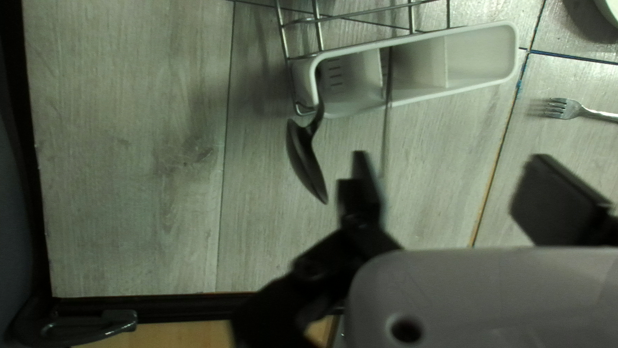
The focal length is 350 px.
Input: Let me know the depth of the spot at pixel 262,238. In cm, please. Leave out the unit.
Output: 37.5
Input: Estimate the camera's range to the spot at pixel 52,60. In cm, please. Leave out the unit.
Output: 28.1
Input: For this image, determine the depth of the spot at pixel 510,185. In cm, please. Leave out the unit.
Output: 42.8
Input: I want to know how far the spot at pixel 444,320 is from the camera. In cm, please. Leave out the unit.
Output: 6.6
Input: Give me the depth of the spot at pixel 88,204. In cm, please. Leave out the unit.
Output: 32.3
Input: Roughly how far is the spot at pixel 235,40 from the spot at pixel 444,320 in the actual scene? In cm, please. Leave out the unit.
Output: 29.4
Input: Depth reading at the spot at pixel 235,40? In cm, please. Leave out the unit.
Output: 30.6
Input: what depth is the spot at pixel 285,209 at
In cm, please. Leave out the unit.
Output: 36.9
